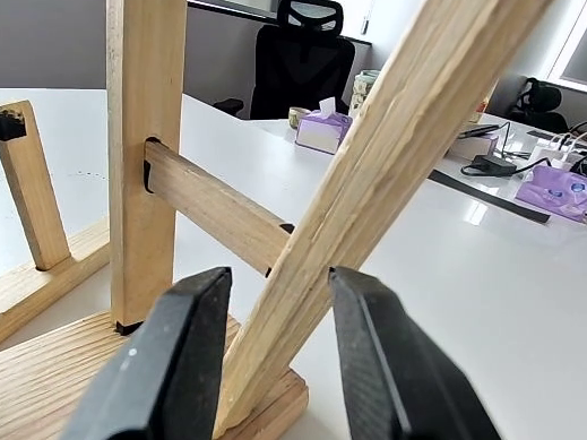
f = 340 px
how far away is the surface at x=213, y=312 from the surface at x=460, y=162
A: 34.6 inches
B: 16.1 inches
A
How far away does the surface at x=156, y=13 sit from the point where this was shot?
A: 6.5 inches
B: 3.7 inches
A
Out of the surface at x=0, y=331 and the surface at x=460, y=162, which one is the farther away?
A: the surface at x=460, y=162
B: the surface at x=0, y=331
A
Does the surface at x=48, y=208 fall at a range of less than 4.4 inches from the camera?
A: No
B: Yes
A
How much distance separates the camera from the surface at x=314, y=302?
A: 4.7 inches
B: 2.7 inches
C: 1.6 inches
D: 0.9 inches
A
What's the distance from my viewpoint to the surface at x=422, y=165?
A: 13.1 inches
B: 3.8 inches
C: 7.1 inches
B
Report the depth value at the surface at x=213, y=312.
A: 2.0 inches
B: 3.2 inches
B
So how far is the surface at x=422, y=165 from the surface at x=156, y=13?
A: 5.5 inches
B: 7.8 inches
A
